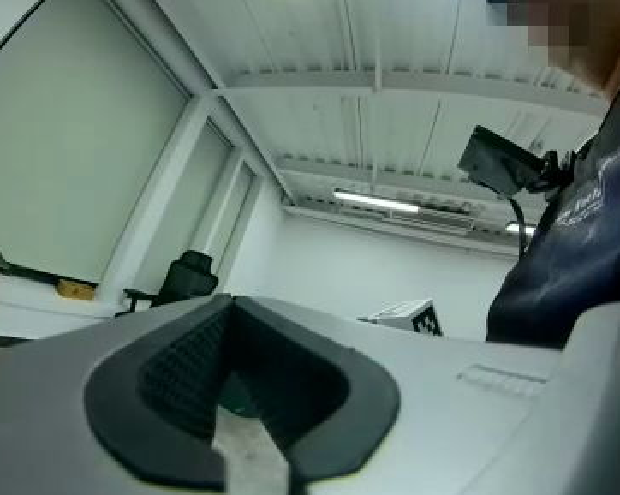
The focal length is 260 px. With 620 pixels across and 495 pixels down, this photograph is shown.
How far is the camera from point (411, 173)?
10.292ft

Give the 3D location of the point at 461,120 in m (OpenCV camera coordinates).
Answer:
(1.366, -0.981, 2.048)

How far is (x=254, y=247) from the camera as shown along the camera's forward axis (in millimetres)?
3848

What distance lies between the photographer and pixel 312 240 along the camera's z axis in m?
4.510

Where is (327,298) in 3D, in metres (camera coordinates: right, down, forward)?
(0.286, 0.795, 4.265)

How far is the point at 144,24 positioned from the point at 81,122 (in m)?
0.890

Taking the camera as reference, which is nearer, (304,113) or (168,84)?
(168,84)

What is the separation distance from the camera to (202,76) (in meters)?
1.804

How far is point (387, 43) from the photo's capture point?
4.805ft

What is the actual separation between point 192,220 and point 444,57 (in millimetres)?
2676

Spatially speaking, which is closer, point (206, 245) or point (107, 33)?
point (107, 33)

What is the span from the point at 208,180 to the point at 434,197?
2.954 metres

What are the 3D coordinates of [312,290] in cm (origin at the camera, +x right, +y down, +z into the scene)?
(4.8, 67.7, 432.0)

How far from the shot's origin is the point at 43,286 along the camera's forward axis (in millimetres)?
1212

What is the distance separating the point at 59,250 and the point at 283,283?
3399mm

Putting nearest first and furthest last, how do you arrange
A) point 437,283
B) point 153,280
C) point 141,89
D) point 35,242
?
point 35,242, point 141,89, point 153,280, point 437,283

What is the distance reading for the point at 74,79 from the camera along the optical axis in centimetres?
92.5

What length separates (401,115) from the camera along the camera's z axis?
2.169m

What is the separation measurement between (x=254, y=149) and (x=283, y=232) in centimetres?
181.8

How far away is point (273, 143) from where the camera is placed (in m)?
3.141

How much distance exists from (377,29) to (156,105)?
175.5 cm

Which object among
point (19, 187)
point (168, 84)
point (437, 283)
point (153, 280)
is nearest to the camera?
point (19, 187)
